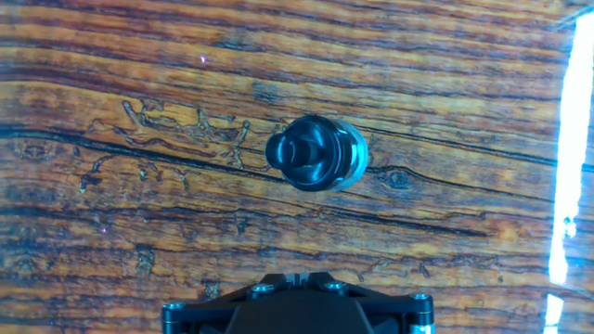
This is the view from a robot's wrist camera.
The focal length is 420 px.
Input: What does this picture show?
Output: It shows a small dark-topped container on a grainy brown wooden surface, seen from above a black gripper.
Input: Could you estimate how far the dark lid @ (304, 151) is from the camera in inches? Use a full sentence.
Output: From the lens, the dark lid @ (304, 151) is about 13.2 inches away.
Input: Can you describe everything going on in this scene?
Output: A small container with a shiny dark top and a clear or pale lower part stands on a wooden surface with strong grain, knots and dark cracks. Part of a black gripper shows at the bottom edge. A bright strip of light runs down the right side.
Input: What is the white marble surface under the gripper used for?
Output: The surface is brown wood, not white marble.
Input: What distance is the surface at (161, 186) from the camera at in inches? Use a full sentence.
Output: In camera coordinates, the surface at (161, 186) has a depth of 17.9 inches.
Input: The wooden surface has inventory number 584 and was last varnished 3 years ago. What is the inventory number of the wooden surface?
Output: 584
